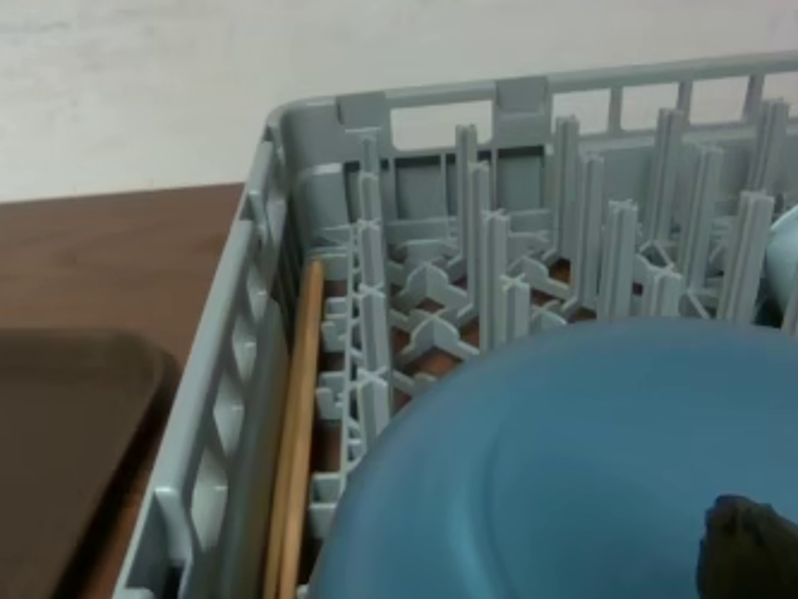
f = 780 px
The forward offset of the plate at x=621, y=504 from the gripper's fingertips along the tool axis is 6 cm.
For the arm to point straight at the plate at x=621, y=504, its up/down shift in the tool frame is 4 cm down.
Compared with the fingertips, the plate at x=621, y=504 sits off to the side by 7 cm to the right.
